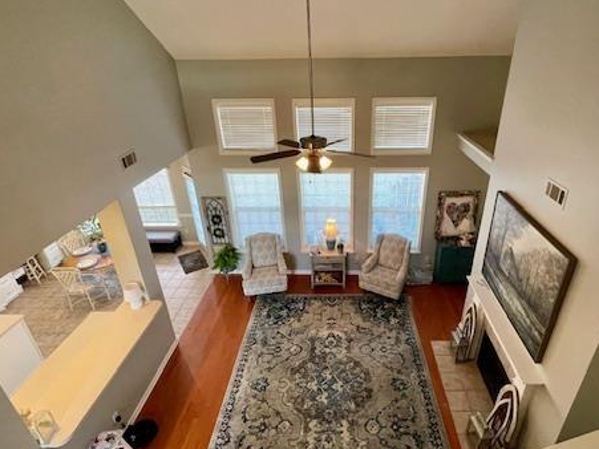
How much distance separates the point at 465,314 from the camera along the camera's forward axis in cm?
516

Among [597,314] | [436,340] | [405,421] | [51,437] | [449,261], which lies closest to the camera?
[597,314]

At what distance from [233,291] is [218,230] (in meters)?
1.27

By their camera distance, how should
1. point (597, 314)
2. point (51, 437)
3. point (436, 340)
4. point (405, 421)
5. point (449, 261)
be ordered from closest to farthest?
point (597, 314) < point (51, 437) < point (405, 421) < point (436, 340) < point (449, 261)

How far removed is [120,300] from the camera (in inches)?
296

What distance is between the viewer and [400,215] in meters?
6.74

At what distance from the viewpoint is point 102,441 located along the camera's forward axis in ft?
13.5

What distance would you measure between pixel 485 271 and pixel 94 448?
4.81 m

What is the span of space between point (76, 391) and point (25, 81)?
328 cm

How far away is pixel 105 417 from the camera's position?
4441 mm

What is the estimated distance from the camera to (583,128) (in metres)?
2.46

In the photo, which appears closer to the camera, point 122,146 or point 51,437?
point 51,437

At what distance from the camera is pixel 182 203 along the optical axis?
911 centimetres

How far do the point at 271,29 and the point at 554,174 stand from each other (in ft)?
13.5

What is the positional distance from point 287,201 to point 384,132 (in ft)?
7.45

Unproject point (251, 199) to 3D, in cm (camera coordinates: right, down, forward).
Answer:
(-89, -50, 715)

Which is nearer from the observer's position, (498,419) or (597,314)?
(597,314)

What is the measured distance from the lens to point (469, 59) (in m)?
5.36

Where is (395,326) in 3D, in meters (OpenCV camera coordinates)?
(1.66, 1.71, 5.95)

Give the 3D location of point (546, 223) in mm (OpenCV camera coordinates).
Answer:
(2272, -7, 3011)

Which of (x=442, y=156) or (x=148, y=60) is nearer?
(x=148, y=60)

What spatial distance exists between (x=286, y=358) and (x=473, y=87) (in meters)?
5.33

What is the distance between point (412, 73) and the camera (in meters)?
5.59
